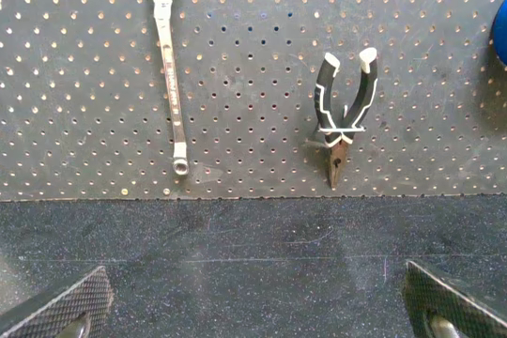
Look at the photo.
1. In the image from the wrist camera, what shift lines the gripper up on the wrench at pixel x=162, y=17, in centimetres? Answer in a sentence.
Lining the jaws up with the wrench at pixel x=162, y=17 requires a translation of 9.3 centimetres left and 7.5 centimetres up.
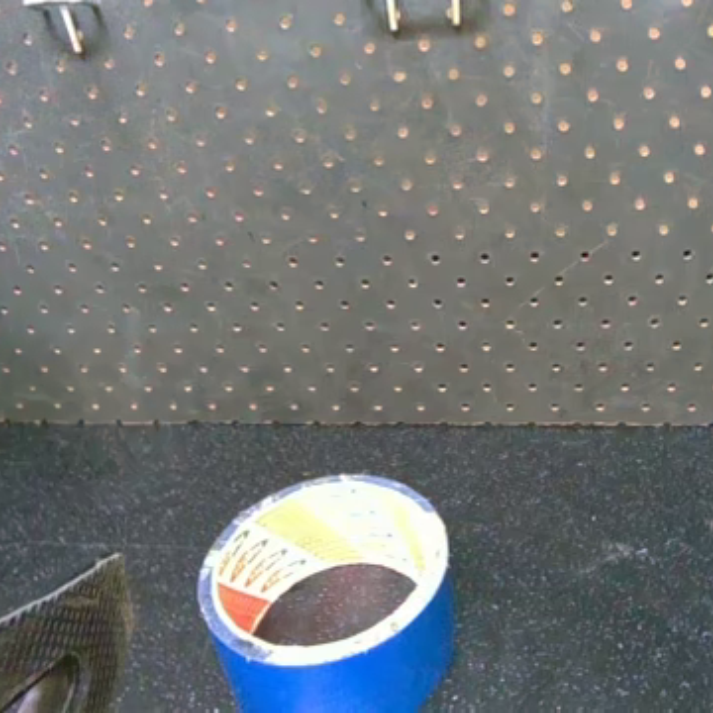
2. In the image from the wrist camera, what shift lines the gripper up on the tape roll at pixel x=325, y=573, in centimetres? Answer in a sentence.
Lining the jaws up with the tape roll at pixel x=325, y=573 requires a translation of 5.4 centimetres left and 15.2 centimetres down.
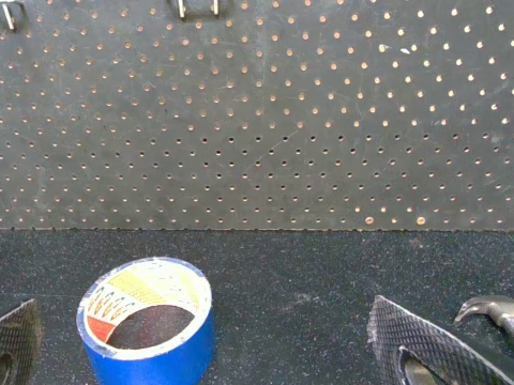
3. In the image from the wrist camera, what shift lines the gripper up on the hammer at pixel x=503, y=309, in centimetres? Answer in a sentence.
Lining the jaws up with the hammer at pixel x=503, y=309 requires a translation of 22.3 centimetres right and 12.7 centimetres down.
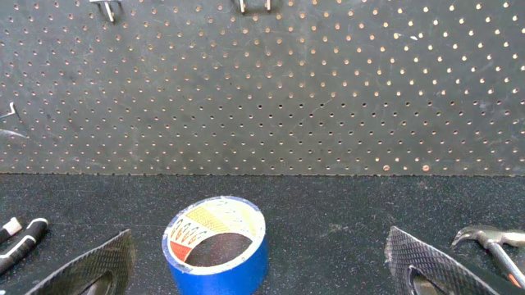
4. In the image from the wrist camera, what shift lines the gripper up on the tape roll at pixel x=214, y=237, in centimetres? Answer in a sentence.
Lining the jaws up with the tape roll at pixel x=214, y=237 requires a translation of 5.4 centimetres left and 15.2 centimetres down.
